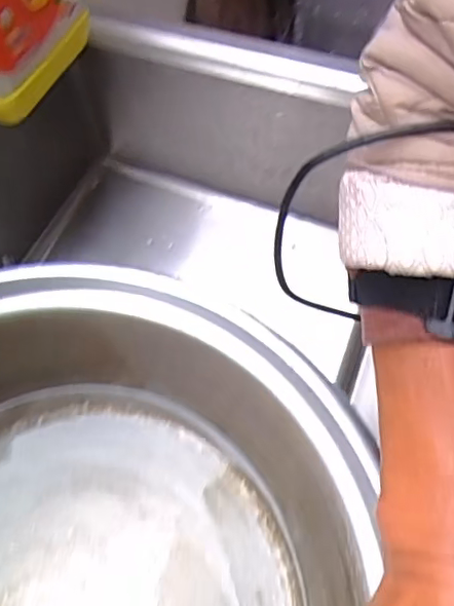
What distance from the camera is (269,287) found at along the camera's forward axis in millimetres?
871

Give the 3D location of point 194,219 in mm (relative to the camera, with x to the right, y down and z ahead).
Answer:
(-53, -136, 949)

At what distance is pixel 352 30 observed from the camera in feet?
5.72

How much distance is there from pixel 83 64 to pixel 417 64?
663 mm

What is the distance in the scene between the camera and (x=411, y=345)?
28.3 cm

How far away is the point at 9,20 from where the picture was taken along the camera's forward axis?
0.62 metres

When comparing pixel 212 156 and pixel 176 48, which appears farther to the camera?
pixel 212 156

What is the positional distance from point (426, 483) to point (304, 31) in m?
1.70

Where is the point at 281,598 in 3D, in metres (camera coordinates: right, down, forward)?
(0.039, 0.211, 0.452)

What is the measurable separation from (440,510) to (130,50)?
0.71 metres

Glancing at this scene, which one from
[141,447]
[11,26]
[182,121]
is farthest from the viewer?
[182,121]

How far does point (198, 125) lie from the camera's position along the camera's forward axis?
0.85 metres

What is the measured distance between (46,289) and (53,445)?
147 mm

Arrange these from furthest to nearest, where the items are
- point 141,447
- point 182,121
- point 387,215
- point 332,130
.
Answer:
point 182,121, point 332,130, point 141,447, point 387,215

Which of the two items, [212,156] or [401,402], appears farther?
[212,156]

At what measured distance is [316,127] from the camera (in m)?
0.77

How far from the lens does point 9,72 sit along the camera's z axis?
651mm

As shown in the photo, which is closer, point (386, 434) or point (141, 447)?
point (386, 434)

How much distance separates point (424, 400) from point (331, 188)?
0.62 meters

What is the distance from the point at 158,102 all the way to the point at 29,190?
0.785ft

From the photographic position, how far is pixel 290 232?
0.91m

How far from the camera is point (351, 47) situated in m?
1.77

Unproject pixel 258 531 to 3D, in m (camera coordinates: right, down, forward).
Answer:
(0.023, 0.174, 0.475)
